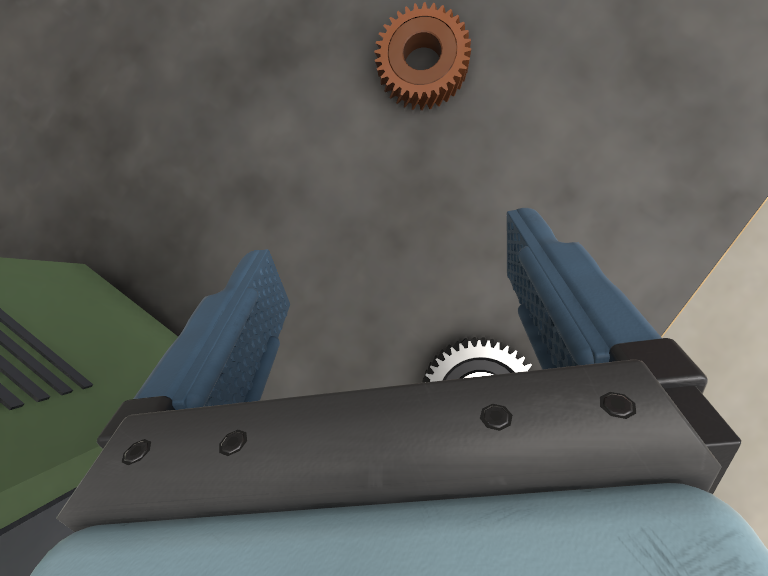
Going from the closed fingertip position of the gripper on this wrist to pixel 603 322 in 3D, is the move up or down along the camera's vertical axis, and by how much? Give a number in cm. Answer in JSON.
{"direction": "down", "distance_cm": 1.8}

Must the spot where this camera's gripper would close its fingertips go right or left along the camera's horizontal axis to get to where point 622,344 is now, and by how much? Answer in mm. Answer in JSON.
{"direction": "right", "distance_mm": 46}

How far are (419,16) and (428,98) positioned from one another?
67 millimetres

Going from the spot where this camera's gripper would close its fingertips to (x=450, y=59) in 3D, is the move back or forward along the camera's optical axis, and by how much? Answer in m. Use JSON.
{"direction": "forward", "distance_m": 0.116}

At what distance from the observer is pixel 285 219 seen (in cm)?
30.0

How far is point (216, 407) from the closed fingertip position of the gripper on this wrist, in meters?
0.094

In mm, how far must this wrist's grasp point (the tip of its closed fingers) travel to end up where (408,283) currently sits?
137

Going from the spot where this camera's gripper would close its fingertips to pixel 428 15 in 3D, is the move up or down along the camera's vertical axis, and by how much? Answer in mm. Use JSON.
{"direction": "up", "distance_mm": 181}

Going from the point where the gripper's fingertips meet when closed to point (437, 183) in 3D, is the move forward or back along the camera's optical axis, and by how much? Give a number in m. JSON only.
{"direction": "forward", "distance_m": 0.134}

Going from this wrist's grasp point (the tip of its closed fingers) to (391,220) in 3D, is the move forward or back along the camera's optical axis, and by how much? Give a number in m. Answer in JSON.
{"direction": "forward", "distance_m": 0.138}

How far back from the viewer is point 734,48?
0.264m

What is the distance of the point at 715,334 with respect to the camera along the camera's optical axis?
1.050 metres

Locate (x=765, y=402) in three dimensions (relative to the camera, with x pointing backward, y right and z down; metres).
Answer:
(-1.034, 1.027, 0.308)

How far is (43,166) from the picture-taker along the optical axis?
1.068 ft

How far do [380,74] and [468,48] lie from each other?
0.065 metres

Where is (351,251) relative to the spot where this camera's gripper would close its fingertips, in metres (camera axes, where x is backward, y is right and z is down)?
(-0.141, -0.027, -0.017)

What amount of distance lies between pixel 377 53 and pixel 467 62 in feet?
0.211

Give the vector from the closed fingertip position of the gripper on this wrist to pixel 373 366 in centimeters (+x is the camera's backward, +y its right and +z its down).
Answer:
(-13.8, -1.0, 7.0)

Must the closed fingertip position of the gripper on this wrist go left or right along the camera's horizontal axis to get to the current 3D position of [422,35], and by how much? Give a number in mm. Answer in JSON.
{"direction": "right", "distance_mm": 25}

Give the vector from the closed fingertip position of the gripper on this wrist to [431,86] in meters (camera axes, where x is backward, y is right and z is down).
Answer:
(-0.117, 0.031, -0.131)
